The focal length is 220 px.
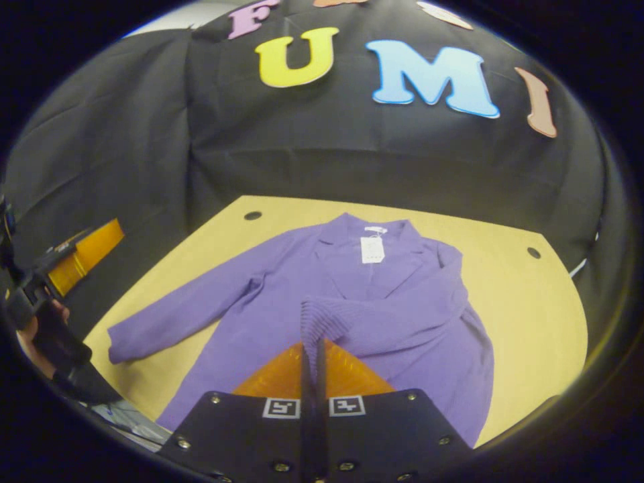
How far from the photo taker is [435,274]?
0.346m

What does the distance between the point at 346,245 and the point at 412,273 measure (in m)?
0.152

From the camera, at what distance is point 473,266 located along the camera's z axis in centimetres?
37.8

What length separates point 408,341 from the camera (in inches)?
9.41

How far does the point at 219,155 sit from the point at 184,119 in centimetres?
31.9

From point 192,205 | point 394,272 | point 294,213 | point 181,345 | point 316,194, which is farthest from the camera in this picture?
point 192,205

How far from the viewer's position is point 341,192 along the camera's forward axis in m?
0.662

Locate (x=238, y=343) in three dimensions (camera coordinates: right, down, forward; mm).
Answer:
(-118, 165, 260)

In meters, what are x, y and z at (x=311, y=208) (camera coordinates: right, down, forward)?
(-0.030, -0.111, 0.626)

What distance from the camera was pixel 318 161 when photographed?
2.063ft

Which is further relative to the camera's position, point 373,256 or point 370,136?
point 370,136

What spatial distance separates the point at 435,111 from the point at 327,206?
18.08 inches

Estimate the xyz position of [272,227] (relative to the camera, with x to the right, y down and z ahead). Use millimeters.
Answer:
(-126, -40, 539)

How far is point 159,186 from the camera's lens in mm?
739

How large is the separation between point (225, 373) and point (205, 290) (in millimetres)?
177

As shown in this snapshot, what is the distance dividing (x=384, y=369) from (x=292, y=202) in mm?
584

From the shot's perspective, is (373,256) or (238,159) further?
(238,159)

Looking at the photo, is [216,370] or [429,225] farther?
[429,225]

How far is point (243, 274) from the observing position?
0.372 meters

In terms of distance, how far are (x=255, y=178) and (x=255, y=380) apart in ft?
2.546

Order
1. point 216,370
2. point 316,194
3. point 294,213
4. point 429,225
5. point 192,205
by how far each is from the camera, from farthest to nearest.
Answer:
point 192,205
point 316,194
point 294,213
point 429,225
point 216,370

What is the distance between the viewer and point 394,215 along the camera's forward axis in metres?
0.574

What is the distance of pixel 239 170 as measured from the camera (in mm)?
746
